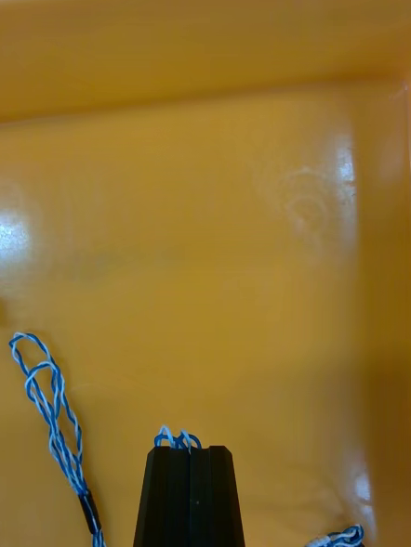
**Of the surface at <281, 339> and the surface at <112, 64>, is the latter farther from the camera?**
no

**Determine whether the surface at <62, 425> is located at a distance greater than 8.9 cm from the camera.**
yes

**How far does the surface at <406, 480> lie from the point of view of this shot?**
about 17.5 cm

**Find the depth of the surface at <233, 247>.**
about 16.0 cm

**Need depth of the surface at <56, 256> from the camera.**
about 15.7 cm

